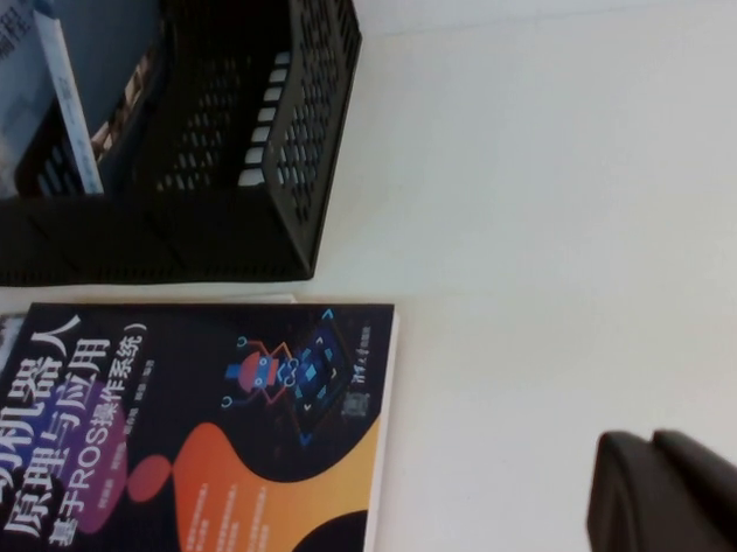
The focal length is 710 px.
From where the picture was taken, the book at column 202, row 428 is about 388 millimeters away.
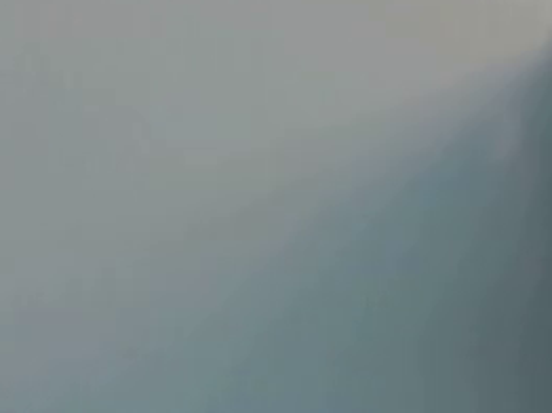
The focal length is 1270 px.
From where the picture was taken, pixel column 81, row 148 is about 603 millimeters away.
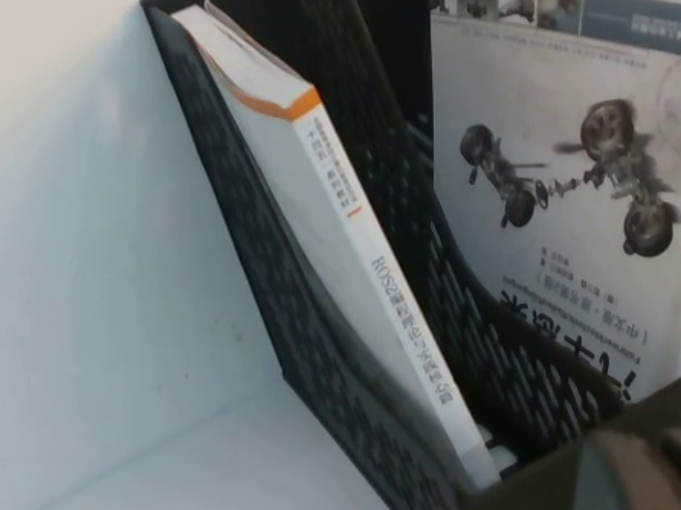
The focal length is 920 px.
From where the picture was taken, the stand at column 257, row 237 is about 509 millimeters away.
